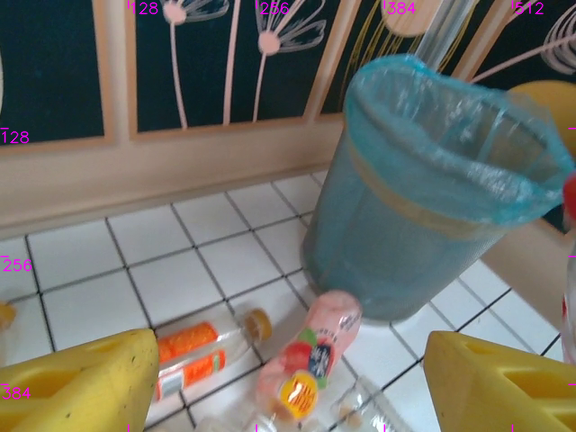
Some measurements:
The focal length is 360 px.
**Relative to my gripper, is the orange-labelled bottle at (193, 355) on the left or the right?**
left

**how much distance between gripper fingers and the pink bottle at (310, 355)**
0.317 m

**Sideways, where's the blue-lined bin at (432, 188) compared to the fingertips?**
0.129 m right

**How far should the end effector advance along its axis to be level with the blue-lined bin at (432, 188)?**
0.231 m

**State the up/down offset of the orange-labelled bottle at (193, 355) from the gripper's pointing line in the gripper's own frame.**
0.215 m down

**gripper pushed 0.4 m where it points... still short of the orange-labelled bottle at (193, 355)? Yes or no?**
no

